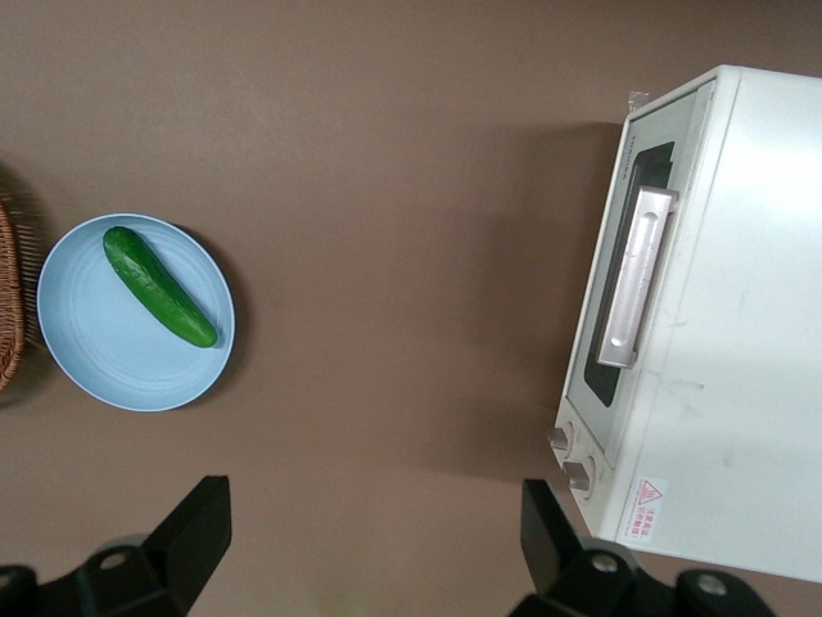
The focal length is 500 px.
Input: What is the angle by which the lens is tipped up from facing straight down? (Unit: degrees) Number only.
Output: 10
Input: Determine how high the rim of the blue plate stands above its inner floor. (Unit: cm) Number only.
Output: 1.6
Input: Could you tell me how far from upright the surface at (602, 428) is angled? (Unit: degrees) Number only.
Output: 3
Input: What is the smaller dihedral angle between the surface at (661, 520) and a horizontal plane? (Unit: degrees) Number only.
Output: 0
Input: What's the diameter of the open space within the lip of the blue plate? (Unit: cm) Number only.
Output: 21.8
